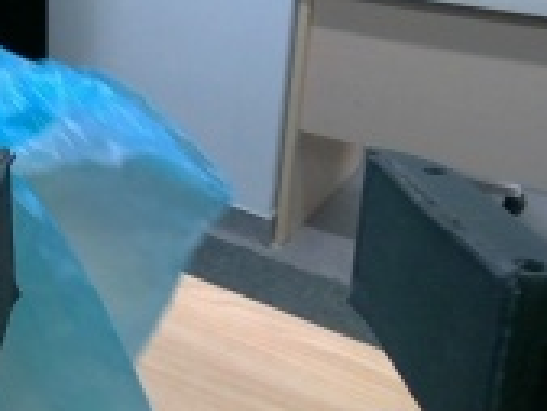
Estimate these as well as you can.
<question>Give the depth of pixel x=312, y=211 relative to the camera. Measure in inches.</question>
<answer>78.9 inches</answer>
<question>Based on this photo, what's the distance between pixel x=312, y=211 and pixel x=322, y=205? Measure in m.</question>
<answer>0.065 meters</answer>
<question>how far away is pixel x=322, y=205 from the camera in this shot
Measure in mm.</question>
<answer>2059 millimeters</answer>
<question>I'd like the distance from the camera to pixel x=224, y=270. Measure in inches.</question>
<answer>68.0 inches</answer>
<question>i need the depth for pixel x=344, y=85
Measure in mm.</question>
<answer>1616 millimeters</answer>
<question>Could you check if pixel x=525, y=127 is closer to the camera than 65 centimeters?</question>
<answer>no</answer>
